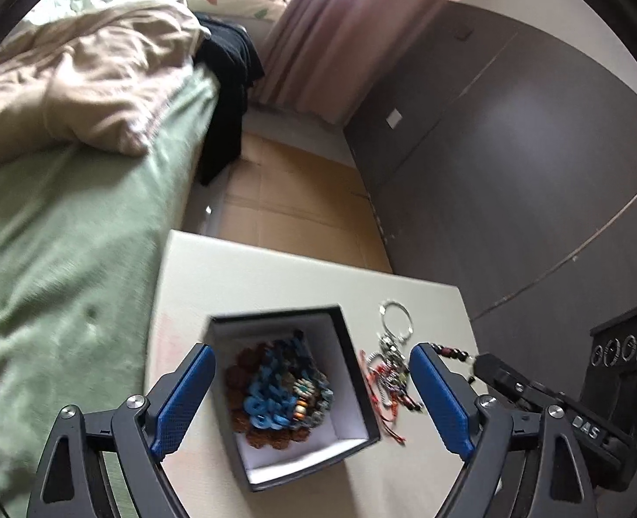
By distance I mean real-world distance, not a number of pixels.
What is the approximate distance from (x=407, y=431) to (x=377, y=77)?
65.50 inches

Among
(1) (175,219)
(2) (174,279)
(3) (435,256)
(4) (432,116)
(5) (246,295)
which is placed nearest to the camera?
(2) (174,279)

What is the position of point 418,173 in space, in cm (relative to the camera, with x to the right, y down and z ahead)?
(41.6, -35.7, 102.6)

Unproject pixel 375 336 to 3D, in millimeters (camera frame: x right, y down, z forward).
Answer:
(65, 87, 290)

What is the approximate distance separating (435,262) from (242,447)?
88.0 centimetres

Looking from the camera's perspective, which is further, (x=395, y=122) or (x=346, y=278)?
(x=395, y=122)

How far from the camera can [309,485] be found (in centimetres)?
16.6

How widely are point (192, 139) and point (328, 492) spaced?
1.637ft

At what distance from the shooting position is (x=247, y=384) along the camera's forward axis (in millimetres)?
175

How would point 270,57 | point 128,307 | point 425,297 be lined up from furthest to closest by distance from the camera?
1. point 270,57
2. point 425,297
3. point 128,307

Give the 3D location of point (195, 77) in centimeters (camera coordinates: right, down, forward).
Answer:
(-25.6, -39.1, 43.2)

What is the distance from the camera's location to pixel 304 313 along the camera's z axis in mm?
202

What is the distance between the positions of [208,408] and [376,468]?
0.170 metres

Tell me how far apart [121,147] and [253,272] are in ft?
0.738

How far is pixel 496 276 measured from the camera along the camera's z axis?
66.6 centimetres

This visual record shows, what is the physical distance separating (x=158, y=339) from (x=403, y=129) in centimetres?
128.8

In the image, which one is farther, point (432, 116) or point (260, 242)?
point (432, 116)

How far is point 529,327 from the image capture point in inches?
21.06

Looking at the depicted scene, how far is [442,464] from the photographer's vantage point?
227mm

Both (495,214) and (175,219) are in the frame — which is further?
(495,214)

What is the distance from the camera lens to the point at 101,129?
208mm

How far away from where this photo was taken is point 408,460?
0.216m

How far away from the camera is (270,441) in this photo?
0.537 feet
